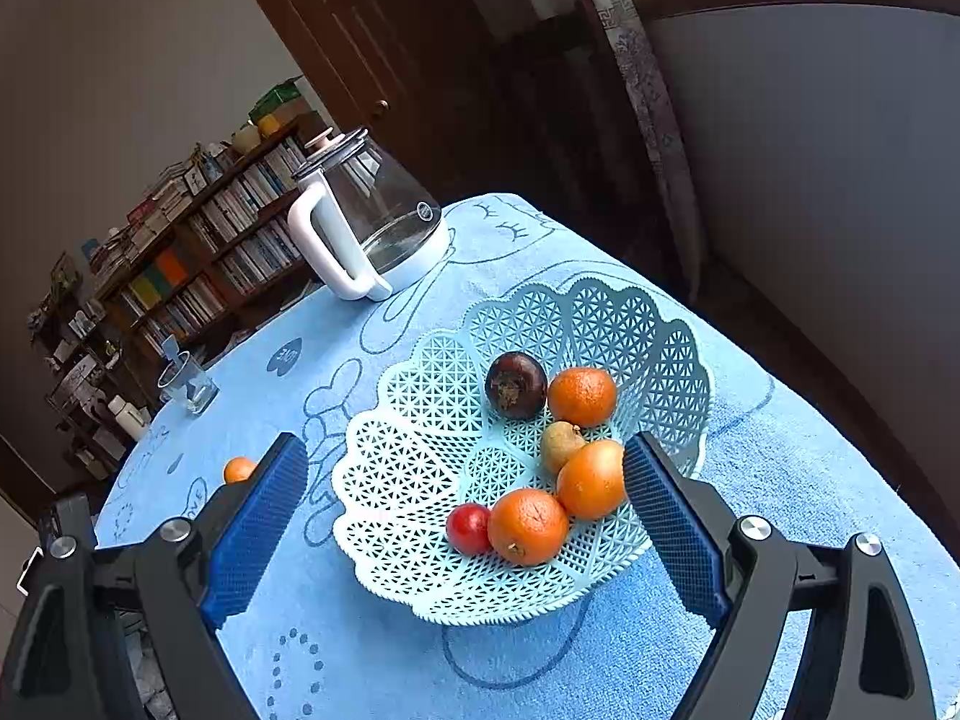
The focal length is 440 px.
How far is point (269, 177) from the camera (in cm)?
169.5
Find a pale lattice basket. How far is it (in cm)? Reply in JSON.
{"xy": [431, 446], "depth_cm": 28.4}
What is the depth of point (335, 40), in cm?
155.1
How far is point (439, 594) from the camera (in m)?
0.177
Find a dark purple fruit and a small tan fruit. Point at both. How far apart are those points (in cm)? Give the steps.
Dark purple fruit: pixel (516, 379), depth: about 26.6 cm
Small tan fruit: pixel (564, 440), depth: about 21.8 cm
Gap in the image plane: about 3.3 cm
Depth gap = 26.6 - 21.8 = 4.8 cm
Total distance = sqrt(gap in the image plane^2 + depth gap^2) = sqrt(3.3^2 + 4.8^2) = 5.8 cm
